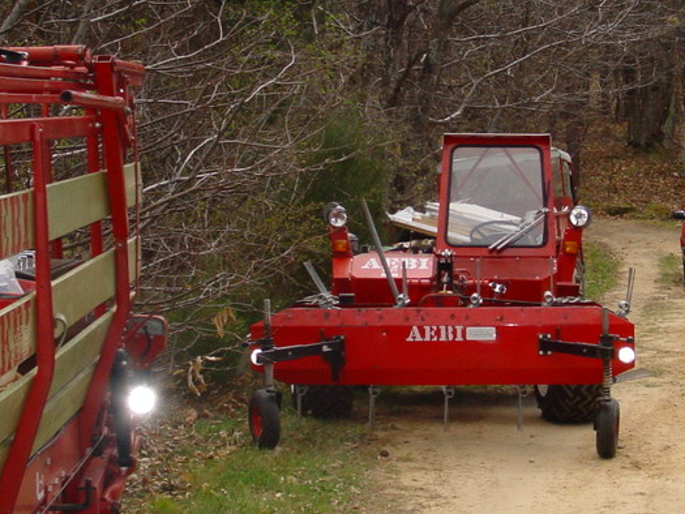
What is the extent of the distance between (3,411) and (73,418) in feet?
3.67

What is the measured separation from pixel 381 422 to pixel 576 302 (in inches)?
75.7

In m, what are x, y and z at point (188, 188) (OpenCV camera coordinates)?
(-1.05, -0.47, 9.55)

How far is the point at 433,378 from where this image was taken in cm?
1012

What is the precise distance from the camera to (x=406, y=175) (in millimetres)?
18575

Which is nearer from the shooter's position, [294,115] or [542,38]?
[294,115]

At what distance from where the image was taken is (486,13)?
2259cm

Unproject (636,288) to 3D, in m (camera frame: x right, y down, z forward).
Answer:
(4.62, 0.51, 21.62)

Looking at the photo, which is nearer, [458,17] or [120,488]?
[120,488]

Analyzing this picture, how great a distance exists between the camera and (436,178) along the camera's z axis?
19.3 m

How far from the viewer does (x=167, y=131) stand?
1039 cm

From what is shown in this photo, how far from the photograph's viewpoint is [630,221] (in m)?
36.8

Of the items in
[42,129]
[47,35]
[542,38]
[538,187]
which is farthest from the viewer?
[542,38]

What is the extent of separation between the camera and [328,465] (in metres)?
9.82

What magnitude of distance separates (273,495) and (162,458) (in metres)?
1.43

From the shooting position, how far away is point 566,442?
416 inches

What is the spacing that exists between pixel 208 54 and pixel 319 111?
2228 mm

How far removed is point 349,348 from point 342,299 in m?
1.18

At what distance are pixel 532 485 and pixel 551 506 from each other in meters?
0.57

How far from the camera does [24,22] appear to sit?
353 inches

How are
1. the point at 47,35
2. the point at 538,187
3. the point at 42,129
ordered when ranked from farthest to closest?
the point at 538,187, the point at 47,35, the point at 42,129

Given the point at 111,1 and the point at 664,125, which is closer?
the point at 111,1

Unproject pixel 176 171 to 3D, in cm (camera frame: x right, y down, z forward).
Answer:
(-112, -58, 948)
